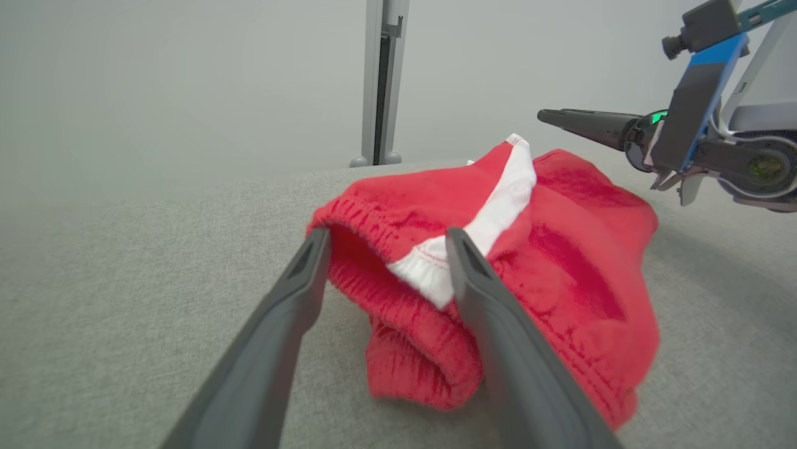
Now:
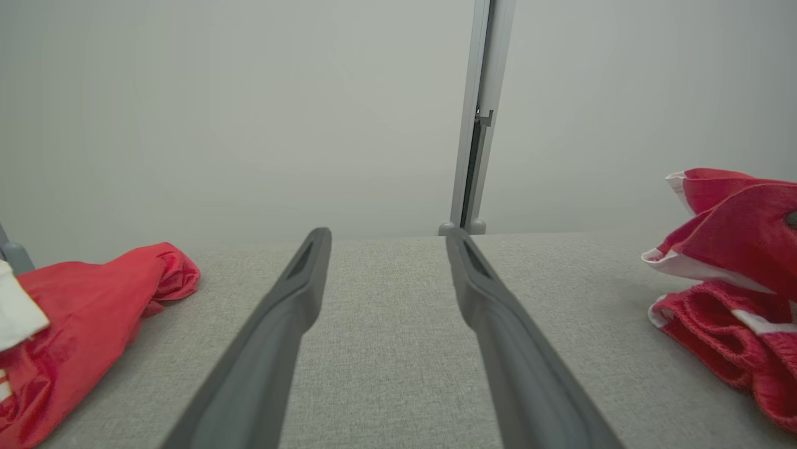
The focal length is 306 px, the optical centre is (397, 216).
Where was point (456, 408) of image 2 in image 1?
[351, 413]
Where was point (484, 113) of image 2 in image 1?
[393, 20]
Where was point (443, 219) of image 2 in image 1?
[353, 154]
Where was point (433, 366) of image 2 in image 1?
[318, 350]
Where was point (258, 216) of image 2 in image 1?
[99, 163]
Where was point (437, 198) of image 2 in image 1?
[344, 128]
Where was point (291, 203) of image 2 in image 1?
[145, 141]
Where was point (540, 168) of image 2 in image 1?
[456, 91]
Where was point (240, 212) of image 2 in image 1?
[70, 158]
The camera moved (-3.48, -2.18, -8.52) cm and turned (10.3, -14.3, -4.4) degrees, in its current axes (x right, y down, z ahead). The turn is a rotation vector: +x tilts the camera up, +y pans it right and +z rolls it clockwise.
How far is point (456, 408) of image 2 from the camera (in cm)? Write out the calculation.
In image 1: (351, 413)
Lens distortion: small
Corrected for the turn = (351, 413) rotated by (-10.3, 14.3, 4.4) degrees = (408, 497)
Shift in y = 497 - 408 = 89 px
Pixels from centre = 497 - 216 = 281 px
Depth = (focal length * move down - pixels from centre * move ahead) / shift = (306 * (-2.18) - 281 * (-8.52)) / 89 = (-667.08 - (-2394.12)) / 89 = 1727.04 / 89 = 19.4 cm
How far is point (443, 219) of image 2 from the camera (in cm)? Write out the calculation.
In image 1: (353, 154)
Lens distortion: small
Corrected for the turn = (353, 154) rotated by (-10.3, 14.3, 4.4) degrees = (433, 210)
Shift in x = 433 - 443 = -10 px
Pixels from centre = 433 - 397 = 36 px
Depth = (focal length * move right - pixels from centre * move ahead) / shift = (306 * (-3.48) - 36 * (-8.52)) / (-10) = (-1064.88 - (-306.72)) / (-10) = -758.16 / (-10) = 75.8 cm
